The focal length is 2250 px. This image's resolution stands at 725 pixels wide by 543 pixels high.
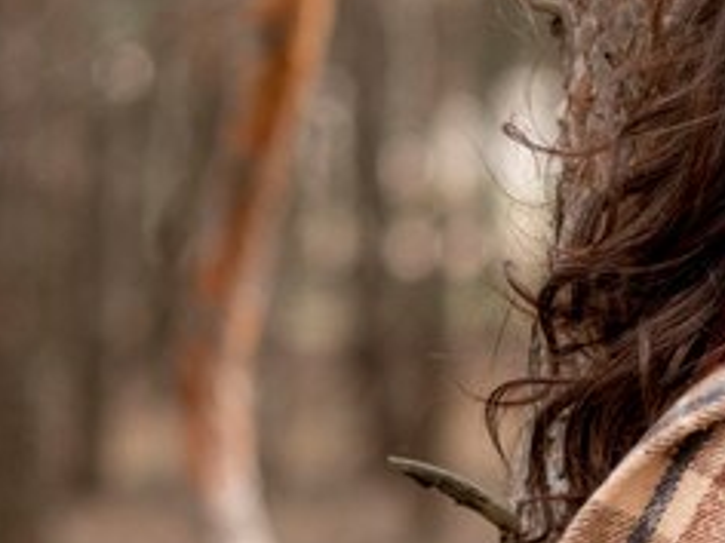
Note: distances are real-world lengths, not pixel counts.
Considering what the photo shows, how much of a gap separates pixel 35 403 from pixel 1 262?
101 cm

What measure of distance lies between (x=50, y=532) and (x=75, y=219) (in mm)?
3262

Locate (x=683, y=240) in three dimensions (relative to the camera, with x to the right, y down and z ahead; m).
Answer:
(0.29, -0.03, 2.02)

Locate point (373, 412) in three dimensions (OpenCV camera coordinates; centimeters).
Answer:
(9, 116, 1850)

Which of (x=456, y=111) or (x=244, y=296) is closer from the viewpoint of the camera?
(x=244, y=296)

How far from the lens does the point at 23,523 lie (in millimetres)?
13255

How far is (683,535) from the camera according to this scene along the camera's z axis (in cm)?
182

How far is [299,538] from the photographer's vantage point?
17.2 metres

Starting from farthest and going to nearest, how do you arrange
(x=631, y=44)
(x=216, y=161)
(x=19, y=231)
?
(x=19, y=231) > (x=216, y=161) > (x=631, y=44)

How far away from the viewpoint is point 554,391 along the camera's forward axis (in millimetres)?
2130

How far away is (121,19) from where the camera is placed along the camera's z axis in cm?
2214

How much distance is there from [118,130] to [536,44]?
2123 cm

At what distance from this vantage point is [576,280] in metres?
2.07

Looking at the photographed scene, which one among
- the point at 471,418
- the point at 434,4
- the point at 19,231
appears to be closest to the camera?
the point at 19,231

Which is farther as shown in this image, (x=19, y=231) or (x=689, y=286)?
(x=19, y=231)

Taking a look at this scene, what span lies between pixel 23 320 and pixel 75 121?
1.85 meters

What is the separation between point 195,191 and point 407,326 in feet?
30.8

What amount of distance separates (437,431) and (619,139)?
1518cm

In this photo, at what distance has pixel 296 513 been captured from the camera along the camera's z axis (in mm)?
18039

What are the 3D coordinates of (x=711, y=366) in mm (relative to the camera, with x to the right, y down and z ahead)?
(307, 84, 1961)

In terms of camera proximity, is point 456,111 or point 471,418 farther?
point 471,418

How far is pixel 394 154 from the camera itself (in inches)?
671

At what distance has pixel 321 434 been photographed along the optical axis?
22891 millimetres
